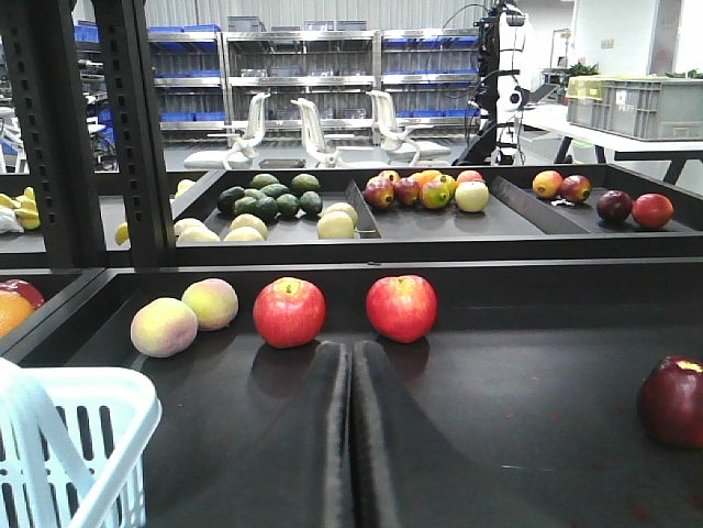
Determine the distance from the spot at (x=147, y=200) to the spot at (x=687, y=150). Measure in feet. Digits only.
6.4
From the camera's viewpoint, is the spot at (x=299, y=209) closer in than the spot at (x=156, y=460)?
No
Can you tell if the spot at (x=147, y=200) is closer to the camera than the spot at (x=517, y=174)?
Yes
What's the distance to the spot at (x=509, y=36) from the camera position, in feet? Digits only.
7.3
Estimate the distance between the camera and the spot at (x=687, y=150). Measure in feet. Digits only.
6.6
